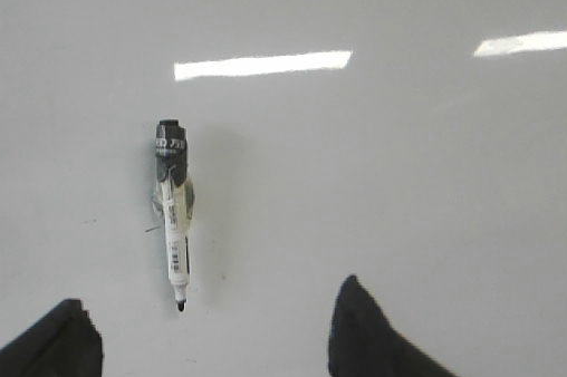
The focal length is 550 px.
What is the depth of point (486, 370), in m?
0.448
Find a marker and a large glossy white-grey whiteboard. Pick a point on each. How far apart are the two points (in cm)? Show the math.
Marker: at (173, 200), depth ≈ 36.0 cm
Large glossy white-grey whiteboard: at (409, 168), depth ≈ 40.6 cm
Offset in the image plane ≈ 17.2 cm
Depth offset = 40.6 − 36.0 = 4.6 cm
Distance = √(offset in the image plane² + depth offset²) = √(17.2² + 4.6²) = 17.8 cm
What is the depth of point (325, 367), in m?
0.430
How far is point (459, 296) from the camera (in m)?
0.431
